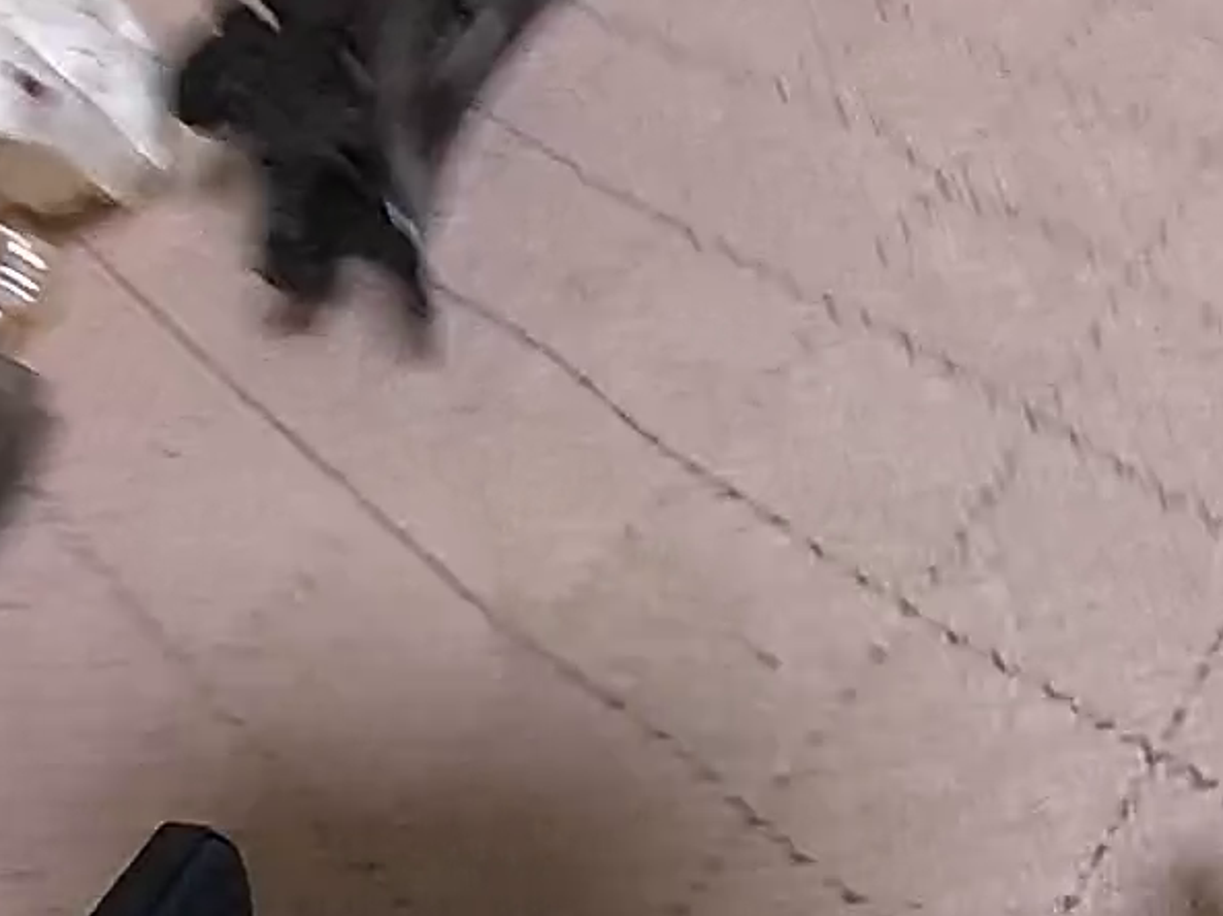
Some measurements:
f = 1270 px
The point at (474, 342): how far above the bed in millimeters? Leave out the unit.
0
